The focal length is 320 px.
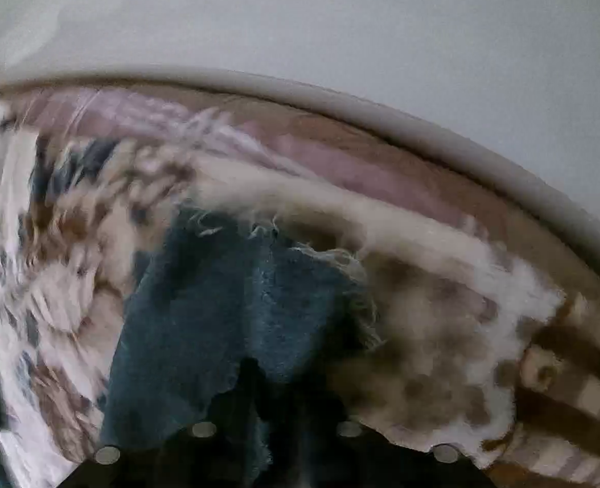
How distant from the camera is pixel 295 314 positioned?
102mm

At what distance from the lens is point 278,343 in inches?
3.98

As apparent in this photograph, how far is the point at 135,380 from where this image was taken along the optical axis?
0.108 metres

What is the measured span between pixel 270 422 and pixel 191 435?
3.6 cm

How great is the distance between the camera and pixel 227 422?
75 mm

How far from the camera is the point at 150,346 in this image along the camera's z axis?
0.363 ft

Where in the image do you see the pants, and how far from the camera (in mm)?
[226, 309], 112 mm

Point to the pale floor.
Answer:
(328, 6)

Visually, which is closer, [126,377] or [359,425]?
[359,425]

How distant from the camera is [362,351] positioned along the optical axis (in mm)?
110

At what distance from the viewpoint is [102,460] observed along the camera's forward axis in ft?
0.170

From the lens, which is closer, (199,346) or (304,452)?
(304,452)

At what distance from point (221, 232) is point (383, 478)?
100 millimetres

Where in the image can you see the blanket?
(62,273)

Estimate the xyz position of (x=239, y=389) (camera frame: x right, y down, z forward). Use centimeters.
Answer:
(-1.9, 4.6, 9.1)

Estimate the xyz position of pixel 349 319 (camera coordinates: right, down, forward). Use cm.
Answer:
(1.7, 2.6, 10.6)

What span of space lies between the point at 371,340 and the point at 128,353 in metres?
0.099

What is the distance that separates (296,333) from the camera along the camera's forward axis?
0.330ft

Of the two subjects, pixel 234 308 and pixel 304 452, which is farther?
pixel 234 308

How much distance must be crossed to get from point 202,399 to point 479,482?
0.316ft
